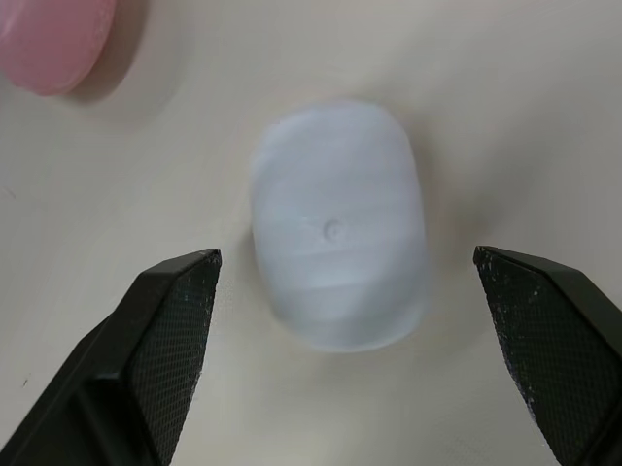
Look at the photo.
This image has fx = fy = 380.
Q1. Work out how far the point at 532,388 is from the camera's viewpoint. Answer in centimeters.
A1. Roughly 7.6 cm

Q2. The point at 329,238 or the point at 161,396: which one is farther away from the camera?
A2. The point at 329,238

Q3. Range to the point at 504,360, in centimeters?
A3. Roughly 8.7 cm

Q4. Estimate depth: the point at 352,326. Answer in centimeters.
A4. Roughly 8.9 cm

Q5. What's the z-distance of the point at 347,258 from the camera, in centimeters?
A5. Roughly 9.0 cm

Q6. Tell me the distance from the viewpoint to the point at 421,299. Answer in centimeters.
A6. Roughly 9.1 cm

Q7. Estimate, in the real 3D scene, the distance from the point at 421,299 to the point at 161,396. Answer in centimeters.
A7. Roughly 6.0 cm

